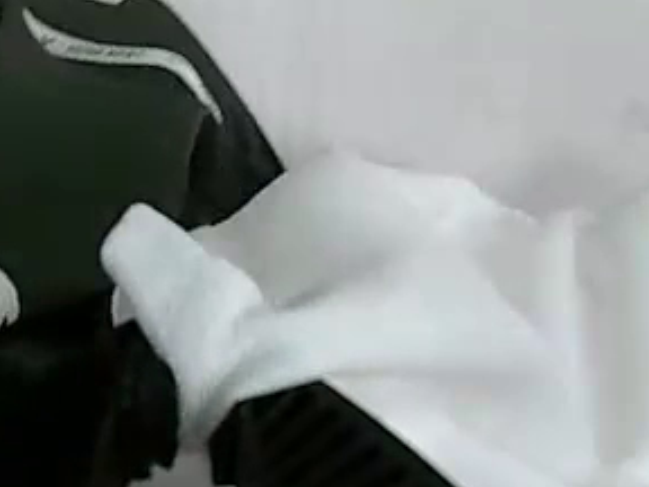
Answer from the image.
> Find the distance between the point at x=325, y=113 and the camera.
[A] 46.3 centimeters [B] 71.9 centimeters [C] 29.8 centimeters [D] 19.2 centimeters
[C]
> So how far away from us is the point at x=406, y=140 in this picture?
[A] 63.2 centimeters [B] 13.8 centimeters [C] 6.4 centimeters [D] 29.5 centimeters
[D]
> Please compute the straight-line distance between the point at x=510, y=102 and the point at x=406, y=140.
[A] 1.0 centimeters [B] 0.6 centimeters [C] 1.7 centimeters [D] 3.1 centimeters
[D]
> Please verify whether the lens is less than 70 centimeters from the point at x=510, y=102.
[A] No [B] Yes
[B]
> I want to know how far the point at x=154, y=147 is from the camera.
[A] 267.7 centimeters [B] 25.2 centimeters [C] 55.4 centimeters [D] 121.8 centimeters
[B]
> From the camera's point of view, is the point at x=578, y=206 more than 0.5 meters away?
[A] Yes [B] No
[B]
